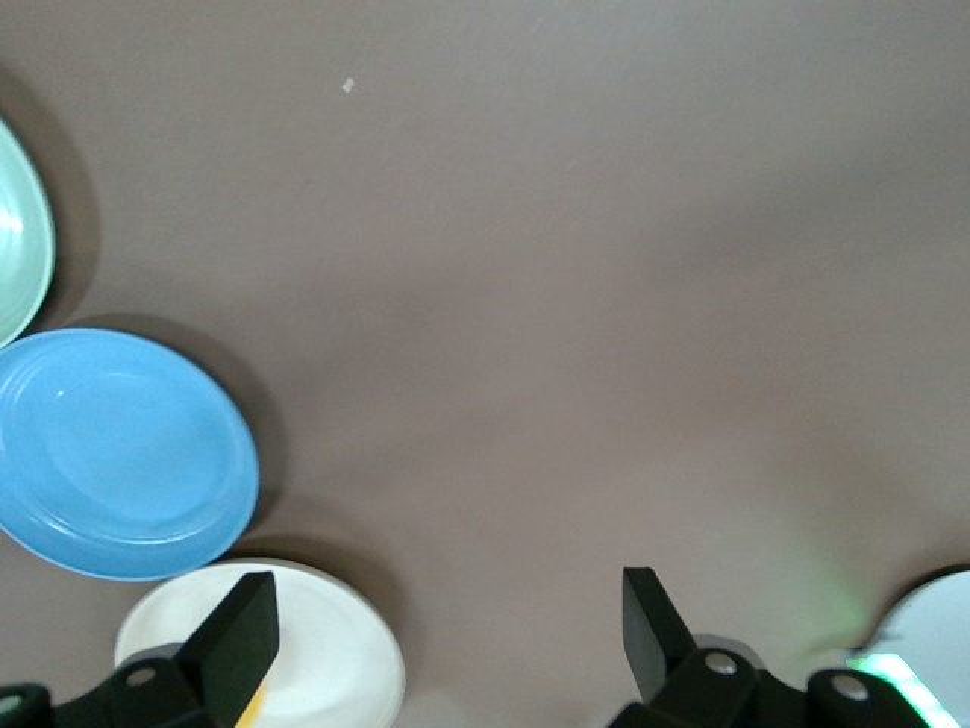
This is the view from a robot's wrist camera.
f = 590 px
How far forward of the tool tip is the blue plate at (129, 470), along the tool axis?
0.266 meters.
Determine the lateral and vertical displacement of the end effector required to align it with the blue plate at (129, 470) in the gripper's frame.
0.253 meters to the left, 0.048 meters down.
